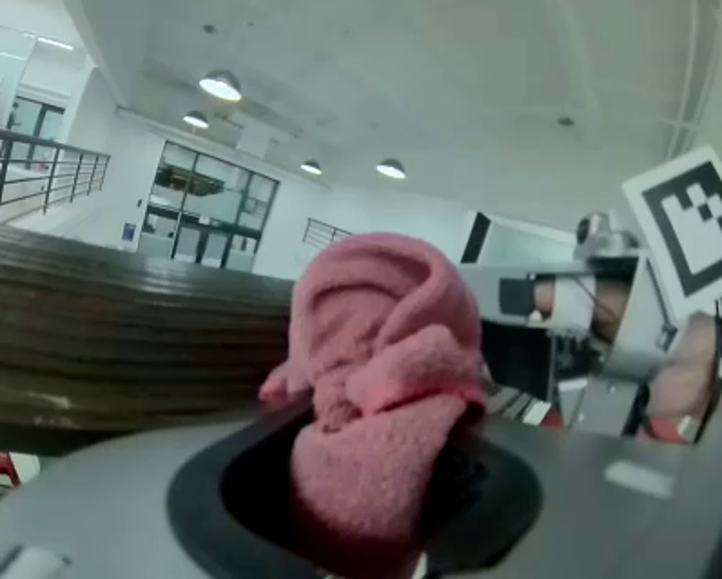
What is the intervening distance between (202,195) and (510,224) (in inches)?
299.45

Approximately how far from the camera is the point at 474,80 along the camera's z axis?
301.6 centimetres

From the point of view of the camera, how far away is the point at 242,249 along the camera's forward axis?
25.810 feet

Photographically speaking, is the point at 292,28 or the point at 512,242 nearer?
the point at 292,28

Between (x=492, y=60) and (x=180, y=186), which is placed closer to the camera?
(x=492, y=60)

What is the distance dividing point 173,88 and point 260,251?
16.696 feet

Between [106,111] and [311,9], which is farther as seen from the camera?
[106,111]

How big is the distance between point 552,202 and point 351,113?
4146mm

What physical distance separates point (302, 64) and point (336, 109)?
1421 mm

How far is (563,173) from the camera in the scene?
3489 millimetres

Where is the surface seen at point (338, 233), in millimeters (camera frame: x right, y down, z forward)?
(-622, -1562, 7388)

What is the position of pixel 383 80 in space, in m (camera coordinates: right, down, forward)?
(0.423, -3.340, 3.642)

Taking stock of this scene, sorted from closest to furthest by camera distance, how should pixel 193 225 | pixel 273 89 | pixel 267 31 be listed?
pixel 267 31, pixel 273 89, pixel 193 225

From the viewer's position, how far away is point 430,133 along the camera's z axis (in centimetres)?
483.9

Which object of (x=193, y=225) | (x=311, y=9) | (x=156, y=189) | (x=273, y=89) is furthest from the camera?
(x=193, y=225)

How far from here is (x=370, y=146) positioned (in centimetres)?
617.9

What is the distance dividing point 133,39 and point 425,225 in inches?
242.59

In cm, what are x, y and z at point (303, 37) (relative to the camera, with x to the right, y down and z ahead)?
(-77.4, -364.4, 291.1)

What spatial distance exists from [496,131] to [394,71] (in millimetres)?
2017

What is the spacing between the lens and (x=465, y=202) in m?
4.567

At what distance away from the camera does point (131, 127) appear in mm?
4305

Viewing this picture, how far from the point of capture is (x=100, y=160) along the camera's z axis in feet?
12.393

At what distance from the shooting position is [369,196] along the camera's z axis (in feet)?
22.140
